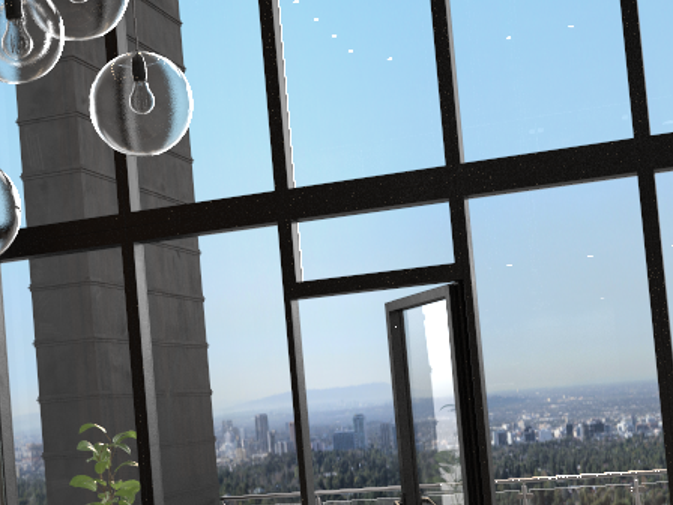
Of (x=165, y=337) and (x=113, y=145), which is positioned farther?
(x=165, y=337)

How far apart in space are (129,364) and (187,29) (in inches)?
69.5

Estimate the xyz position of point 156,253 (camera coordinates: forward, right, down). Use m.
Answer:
(6.82, -0.94, 0.01)

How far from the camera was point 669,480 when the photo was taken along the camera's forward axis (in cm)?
594

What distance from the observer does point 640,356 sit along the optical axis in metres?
6.13

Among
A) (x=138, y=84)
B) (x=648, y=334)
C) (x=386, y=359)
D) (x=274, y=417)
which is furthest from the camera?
(x=386, y=359)

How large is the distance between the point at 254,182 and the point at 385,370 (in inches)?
702

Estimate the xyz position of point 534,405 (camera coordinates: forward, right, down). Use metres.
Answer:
(6.24, 0.92, 0.72)

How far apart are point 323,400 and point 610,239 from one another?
18.5 meters

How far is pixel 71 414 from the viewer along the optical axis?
687cm

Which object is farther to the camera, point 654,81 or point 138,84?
point 654,81

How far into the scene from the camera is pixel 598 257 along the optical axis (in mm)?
6221

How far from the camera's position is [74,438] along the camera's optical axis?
685cm

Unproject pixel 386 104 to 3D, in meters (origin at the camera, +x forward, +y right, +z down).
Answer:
(6.57, 0.24, -0.72)

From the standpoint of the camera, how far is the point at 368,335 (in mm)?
24443

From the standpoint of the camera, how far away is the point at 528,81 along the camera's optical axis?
6.39 metres

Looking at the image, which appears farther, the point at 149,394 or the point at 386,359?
the point at 386,359

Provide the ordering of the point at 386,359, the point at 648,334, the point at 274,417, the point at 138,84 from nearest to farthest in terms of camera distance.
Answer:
the point at 138,84
the point at 648,334
the point at 274,417
the point at 386,359

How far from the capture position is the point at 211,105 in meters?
6.82

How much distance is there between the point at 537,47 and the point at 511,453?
75.4 inches

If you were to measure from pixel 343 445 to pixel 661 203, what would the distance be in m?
18.6

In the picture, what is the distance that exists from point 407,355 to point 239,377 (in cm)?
94

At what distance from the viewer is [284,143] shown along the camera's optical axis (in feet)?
21.6
